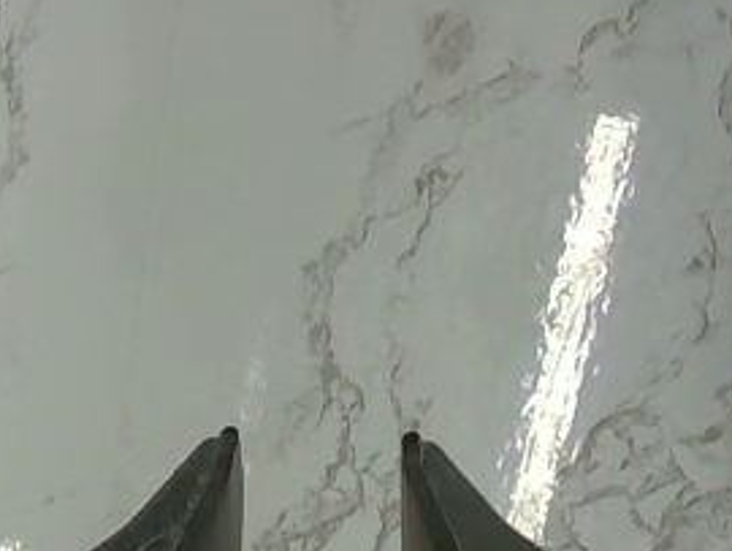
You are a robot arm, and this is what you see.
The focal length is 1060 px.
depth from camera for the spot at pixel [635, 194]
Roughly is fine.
21 cm
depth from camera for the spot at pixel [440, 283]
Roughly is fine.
24 cm
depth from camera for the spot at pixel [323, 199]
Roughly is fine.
25 cm
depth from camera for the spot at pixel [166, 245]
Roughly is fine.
28 cm
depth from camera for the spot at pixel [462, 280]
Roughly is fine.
24 cm
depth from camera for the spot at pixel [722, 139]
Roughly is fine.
20 cm
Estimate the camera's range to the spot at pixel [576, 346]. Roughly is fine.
22 cm
